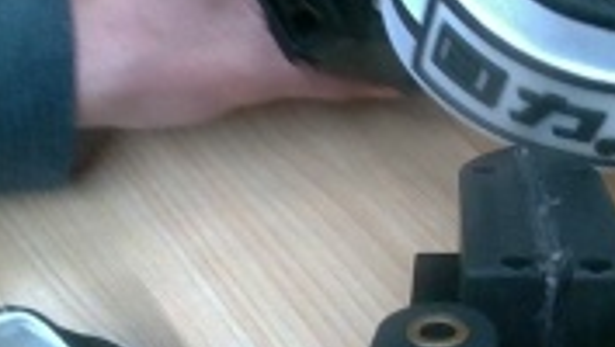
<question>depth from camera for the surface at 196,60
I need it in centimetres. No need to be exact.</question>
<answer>27</answer>
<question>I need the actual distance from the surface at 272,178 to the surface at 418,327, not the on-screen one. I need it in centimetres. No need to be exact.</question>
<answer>25</answer>
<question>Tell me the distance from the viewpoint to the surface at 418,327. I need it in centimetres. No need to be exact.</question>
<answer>7</answer>
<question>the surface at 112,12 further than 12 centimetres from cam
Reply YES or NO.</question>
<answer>YES</answer>
